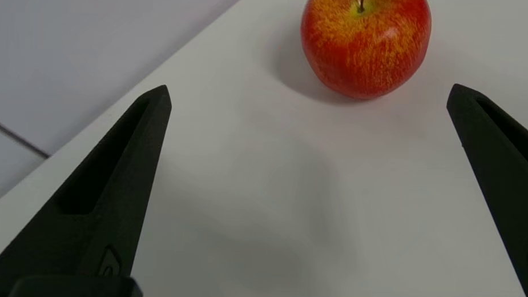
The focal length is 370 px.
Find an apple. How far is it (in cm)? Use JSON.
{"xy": [366, 30], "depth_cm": 20.3}
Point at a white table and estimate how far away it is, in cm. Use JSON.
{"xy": [269, 223], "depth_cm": 22.0}
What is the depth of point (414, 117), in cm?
24.1
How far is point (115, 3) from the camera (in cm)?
27.0
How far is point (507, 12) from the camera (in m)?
0.275
